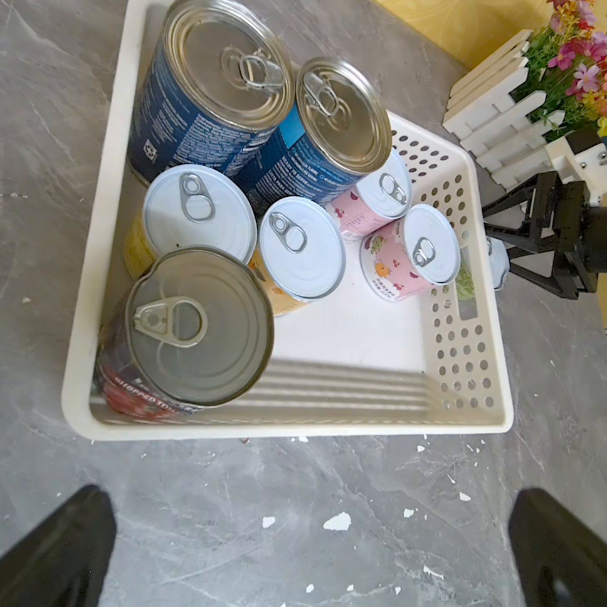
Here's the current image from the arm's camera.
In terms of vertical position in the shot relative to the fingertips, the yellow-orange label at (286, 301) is further up.
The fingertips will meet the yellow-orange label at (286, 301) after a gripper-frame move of 1.2 centimetres to the left, 6.7 centimetres down and 20.1 centimetres forward.
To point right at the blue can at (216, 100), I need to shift 5.1 centimetres to the left and 6.2 centimetres up.
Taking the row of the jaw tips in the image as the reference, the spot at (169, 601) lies below it.
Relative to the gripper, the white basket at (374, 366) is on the right.
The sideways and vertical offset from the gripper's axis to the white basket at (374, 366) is 6.7 centimetres to the right and 16.5 centimetres down.
